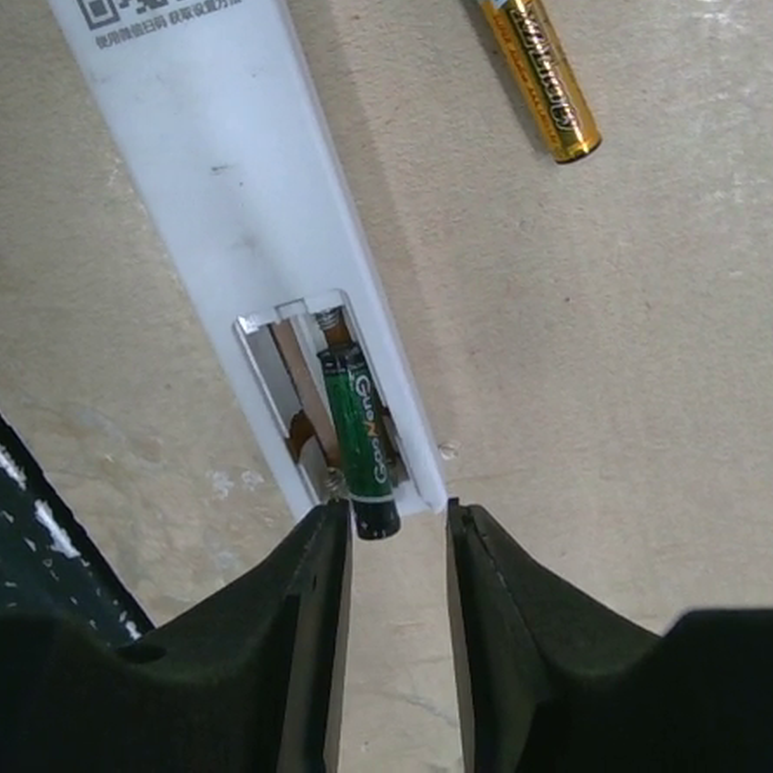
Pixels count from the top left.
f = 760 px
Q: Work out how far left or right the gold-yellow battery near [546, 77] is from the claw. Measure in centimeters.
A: right 2.8cm
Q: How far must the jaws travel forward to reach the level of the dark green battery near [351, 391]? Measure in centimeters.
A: around 2.2cm
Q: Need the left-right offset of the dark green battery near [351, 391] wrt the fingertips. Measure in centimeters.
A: left 1.0cm
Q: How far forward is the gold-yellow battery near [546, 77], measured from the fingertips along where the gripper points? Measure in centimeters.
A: around 5.4cm
